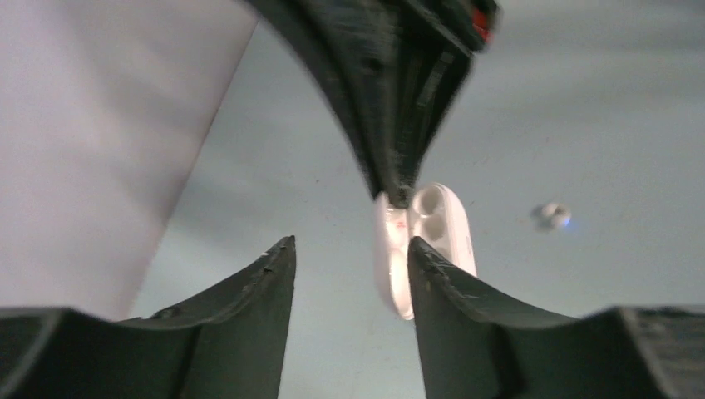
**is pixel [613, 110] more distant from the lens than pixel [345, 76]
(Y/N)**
Y

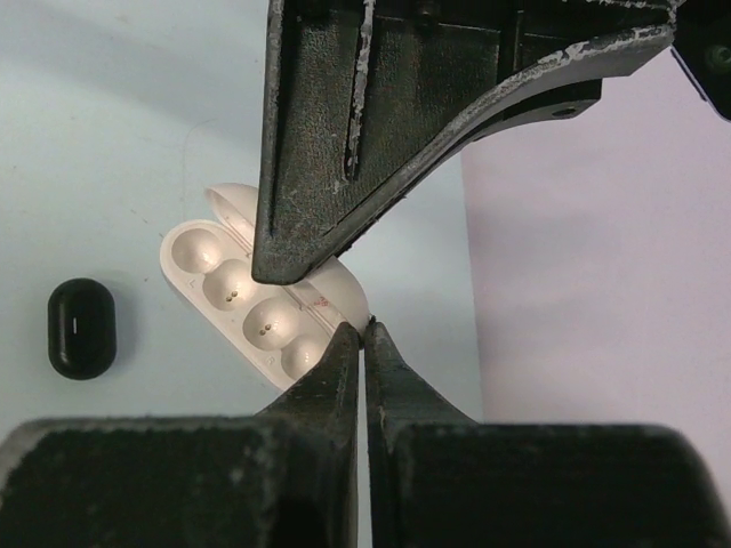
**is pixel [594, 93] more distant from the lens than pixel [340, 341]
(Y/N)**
Y

